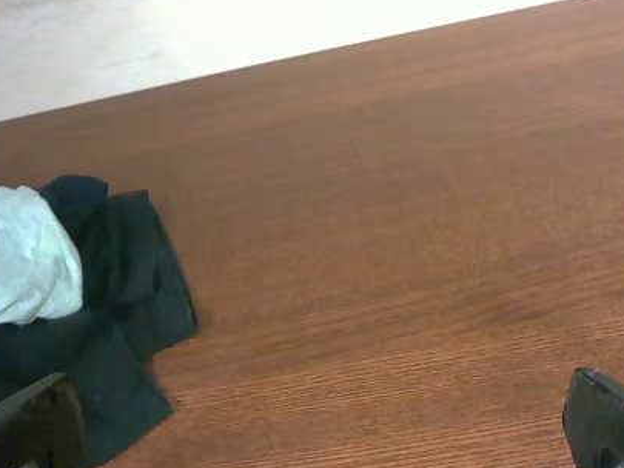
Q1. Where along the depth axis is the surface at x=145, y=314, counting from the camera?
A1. 31.8 cm.

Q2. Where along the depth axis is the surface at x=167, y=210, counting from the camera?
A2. 41.1 cm.

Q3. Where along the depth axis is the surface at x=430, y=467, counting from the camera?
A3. 22.6 cm.

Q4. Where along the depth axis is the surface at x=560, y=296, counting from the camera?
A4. 27.6 cm.

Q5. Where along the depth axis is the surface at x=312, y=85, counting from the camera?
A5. 52.5 cm.

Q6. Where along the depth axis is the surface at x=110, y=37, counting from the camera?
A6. 56.5 cm.

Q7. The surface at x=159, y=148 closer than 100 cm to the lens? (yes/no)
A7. Yes.

